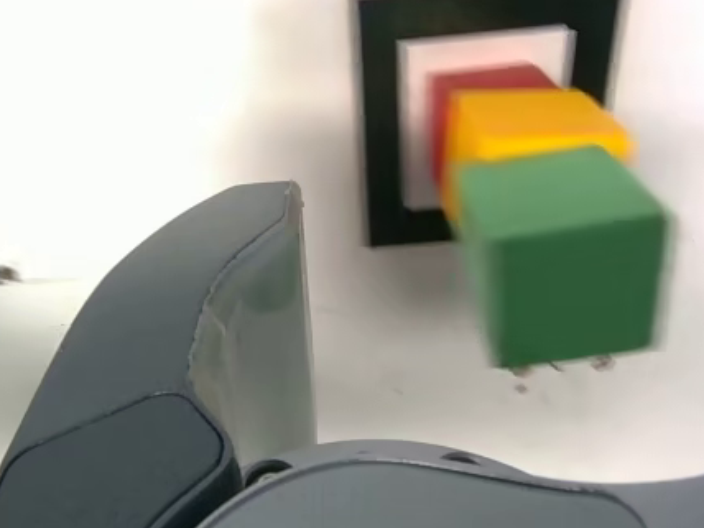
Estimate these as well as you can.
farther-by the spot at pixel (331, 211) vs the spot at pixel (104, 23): 49 millimeters
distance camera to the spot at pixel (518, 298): 163 millimeters
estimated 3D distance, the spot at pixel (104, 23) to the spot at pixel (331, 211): 116 millimeters
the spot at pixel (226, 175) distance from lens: 262 millimeters
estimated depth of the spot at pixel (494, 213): 162 millimeters
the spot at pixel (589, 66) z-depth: 248 millimeters
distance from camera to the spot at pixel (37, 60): 230 millimeters
